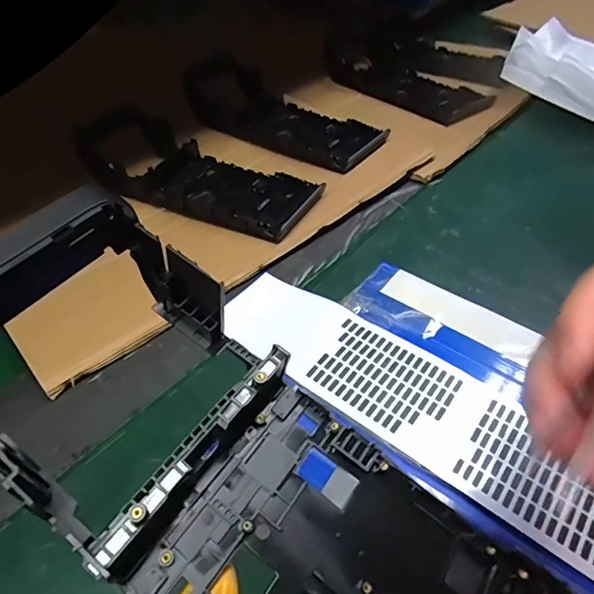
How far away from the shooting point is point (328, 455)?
147 millimetres

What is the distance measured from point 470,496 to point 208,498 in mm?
146

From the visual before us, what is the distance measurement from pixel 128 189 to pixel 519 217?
35.1cm

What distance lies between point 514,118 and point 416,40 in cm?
24.9

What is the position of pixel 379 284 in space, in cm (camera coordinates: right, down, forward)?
(5.8, -0.9, 32.8)

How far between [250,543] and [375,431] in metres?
0.128

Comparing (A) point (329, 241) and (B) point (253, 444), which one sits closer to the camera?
(B) point (253, 444)

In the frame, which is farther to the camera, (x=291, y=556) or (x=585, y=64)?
(x=585, y=64)

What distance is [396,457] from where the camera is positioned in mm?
238

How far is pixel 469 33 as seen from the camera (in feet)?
2.418

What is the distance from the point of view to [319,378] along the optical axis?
0.269 meters

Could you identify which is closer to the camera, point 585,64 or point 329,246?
point 329,246

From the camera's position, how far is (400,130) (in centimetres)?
48.4

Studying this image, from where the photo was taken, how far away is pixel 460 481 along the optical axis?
22.8 cm

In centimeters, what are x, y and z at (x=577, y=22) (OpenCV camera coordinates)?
(50.6, -49.5, 83.5)

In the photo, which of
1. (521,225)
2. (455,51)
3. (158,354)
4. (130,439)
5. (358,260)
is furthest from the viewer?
(455,51)

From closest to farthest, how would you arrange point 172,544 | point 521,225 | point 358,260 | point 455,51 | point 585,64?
point 172,544 < point 358,260 < point 521,225 < point 585,64 < point 455,51

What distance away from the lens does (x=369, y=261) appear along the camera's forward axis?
35.2 centimetres

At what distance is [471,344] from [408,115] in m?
0.325

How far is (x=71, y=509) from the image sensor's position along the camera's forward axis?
0.128 meters

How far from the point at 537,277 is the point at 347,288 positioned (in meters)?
0.142

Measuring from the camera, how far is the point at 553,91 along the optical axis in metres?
0.513

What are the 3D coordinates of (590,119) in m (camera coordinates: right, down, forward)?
(0.315, -0.191, 0.498)
